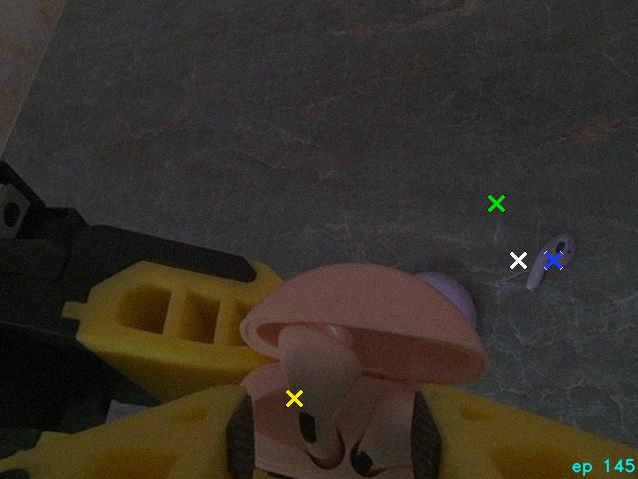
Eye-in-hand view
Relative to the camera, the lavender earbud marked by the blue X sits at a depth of 26.7 cm.
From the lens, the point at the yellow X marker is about 11.0 cm away.
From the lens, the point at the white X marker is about 28.7 cm away.
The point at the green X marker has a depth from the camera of 29.8 cm.
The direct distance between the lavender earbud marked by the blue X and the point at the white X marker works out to 2.2 cm.
